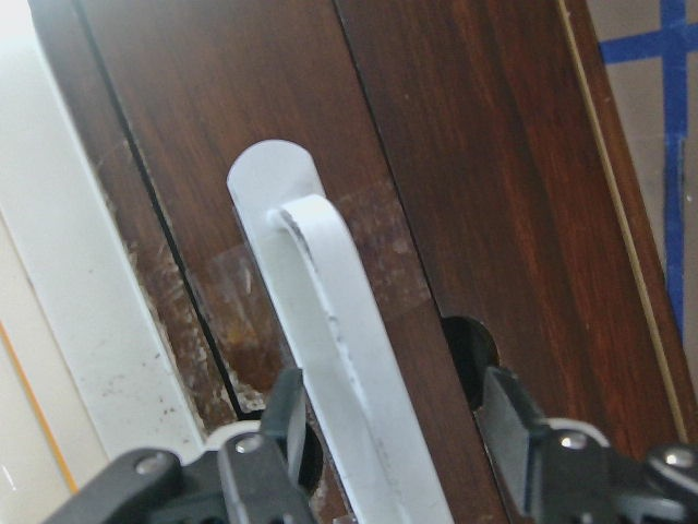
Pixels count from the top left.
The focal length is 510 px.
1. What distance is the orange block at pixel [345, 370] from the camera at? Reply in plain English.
No orange block in view, so I can't say.
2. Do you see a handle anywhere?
yes
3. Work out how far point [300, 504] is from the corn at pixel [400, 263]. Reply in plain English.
I can't see the corn here.
